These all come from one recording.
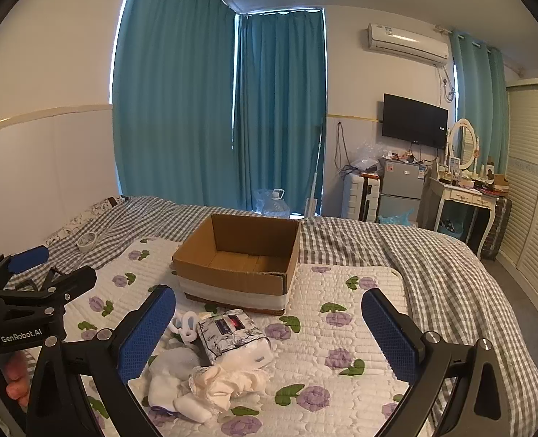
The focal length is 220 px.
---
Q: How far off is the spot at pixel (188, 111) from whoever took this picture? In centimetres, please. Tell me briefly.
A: About 142.9 cm.
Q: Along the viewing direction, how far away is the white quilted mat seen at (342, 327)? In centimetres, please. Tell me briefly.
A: It's 35.3 cm away.
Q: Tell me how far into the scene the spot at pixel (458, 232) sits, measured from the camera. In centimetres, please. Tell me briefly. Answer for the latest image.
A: 160.7 cm.
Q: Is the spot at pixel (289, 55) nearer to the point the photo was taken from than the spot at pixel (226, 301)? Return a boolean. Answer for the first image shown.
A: false
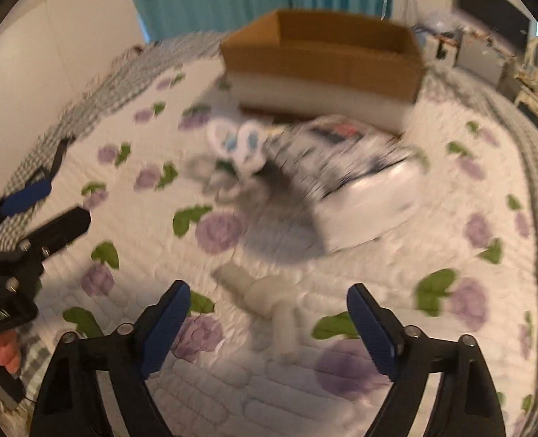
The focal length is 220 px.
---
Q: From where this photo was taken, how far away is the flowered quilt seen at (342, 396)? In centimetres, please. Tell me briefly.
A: Roughly 9.0 cm from the viewpoint.
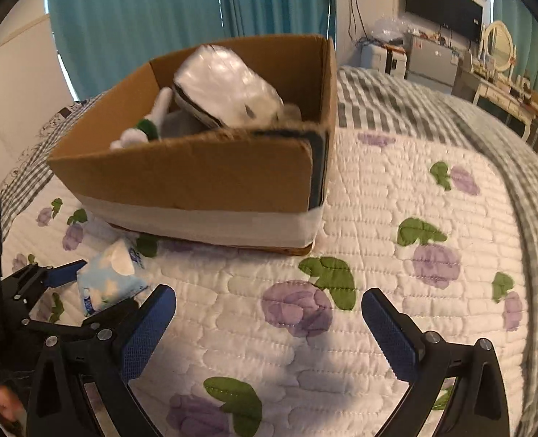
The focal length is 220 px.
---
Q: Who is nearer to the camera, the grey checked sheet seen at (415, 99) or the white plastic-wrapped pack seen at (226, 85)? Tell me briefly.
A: It looks like the white plastic-wrapped pack is nearer.
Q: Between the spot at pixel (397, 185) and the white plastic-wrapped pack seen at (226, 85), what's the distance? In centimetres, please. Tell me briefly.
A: They're about 17.1 cm apart.
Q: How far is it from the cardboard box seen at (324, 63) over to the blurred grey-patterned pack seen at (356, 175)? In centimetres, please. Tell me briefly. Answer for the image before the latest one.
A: Roughly 13.3 cm in a straight line.
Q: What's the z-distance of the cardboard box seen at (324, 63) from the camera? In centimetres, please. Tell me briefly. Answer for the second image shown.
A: I'd estimate 16.7 cm.
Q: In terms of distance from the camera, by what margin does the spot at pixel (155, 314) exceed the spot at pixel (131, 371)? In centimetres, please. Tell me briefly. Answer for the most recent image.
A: The gap is 2.8 cm.
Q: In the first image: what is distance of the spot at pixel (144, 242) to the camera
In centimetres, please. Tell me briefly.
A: It's roughly 60.7 cm from the lens.
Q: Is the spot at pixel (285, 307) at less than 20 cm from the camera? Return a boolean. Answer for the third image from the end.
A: false
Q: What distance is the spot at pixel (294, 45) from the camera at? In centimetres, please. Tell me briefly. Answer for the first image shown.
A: The spot at pixel (294, 45) sits about 180.7 cm away.
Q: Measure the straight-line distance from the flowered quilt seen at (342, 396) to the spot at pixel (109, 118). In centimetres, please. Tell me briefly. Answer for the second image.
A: 51.1 cm or so.
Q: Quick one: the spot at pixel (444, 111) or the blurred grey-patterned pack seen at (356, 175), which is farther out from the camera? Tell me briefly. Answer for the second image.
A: The spot at pixel (444, 111) lies farther out.
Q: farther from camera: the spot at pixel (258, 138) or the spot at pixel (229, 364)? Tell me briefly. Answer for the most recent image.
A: The spot at pixel (229, 364), it's more distant.
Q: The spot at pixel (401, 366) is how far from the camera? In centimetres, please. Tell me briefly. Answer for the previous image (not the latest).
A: 5.3 cm, roughly.
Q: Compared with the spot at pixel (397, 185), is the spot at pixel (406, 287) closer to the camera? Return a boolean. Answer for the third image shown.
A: true
